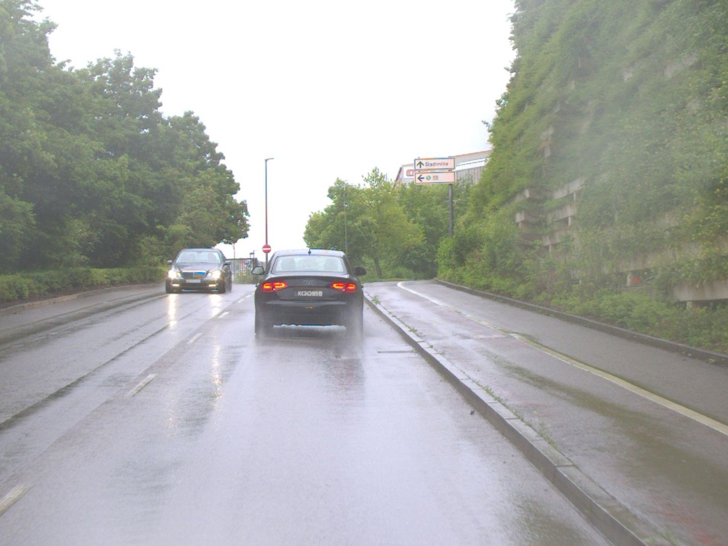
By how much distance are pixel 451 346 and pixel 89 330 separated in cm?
744

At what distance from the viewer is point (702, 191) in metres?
22.3

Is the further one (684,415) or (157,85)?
(157,85)

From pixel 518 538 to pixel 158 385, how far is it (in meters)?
9.51

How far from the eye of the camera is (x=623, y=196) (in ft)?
105

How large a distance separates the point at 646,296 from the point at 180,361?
765 cm

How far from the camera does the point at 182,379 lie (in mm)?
18697

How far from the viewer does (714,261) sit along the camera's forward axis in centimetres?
2279

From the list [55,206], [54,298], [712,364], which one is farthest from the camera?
[55,206]

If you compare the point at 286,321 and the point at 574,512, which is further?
the point at 286,321

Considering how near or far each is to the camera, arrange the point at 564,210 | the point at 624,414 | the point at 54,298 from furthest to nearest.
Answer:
the point at 564,210
the point at 54,298
the point at 624,414

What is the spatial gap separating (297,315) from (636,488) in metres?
17.0

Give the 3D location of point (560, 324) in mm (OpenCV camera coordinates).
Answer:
(3113, 805, 27204)

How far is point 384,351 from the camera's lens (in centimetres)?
2307

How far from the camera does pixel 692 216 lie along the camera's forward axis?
84.0 ft

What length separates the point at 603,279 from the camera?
94.9ft

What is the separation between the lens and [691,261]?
24450 millimetres

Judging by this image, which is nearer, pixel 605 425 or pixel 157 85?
pixel 605 425

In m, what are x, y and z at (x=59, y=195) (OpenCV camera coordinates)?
(-8.19, -2.06, 45.71)

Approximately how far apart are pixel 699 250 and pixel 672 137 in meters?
3.38

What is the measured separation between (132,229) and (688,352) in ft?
134

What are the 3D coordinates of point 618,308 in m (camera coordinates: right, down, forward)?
(3.85, 0.53, 25.99)

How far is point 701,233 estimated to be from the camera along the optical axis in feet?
80.1
